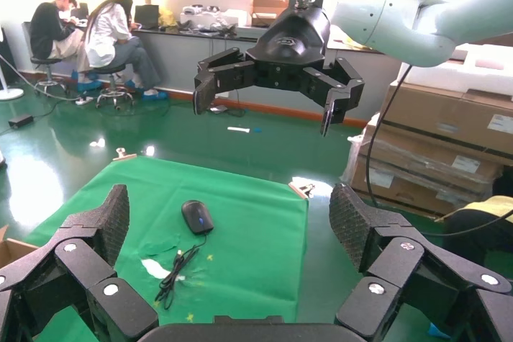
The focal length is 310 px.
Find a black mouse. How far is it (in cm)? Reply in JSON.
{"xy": [198, 217], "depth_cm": 72.2}
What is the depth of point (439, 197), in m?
1.512
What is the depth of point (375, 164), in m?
1.610
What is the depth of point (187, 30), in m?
3.064
